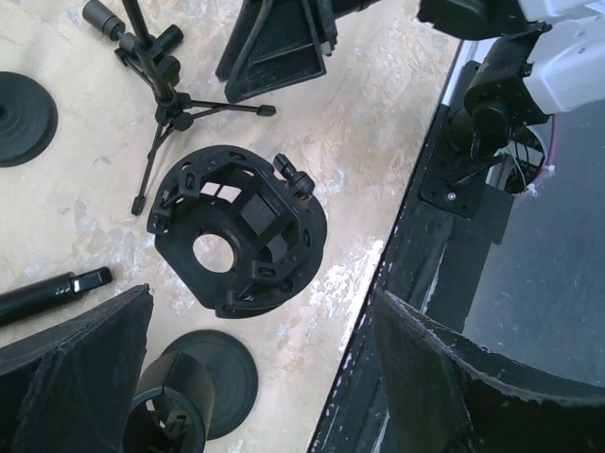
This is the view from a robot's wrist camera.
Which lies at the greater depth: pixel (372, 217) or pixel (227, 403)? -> Pixel (372, 217)
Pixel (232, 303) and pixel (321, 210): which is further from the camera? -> Pixel (321, 210)
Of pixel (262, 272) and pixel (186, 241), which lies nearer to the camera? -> Pixel (262, 272)
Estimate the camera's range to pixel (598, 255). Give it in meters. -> Approx. 0.506 m
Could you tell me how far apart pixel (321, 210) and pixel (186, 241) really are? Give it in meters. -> Approx. 0.238 m
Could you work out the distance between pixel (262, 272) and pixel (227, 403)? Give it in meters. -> Approx. 0.259 m
